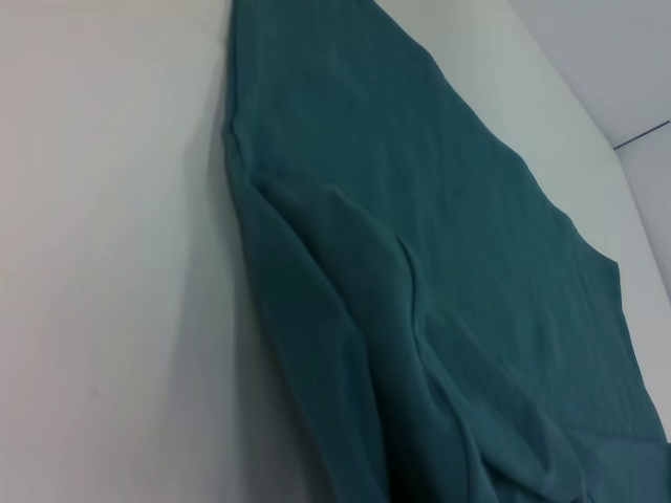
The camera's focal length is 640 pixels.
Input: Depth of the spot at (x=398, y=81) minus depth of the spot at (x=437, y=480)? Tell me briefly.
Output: By about 8 inches.
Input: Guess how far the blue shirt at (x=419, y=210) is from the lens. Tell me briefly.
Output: Approximately 15 inches.
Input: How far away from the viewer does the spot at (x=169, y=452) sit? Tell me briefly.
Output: Somewhere near 7 inches.
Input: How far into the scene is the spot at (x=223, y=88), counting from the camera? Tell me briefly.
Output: Estimated at 11 inches.
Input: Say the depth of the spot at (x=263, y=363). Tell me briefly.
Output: About 9 inches.
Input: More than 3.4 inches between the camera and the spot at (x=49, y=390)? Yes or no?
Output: yes
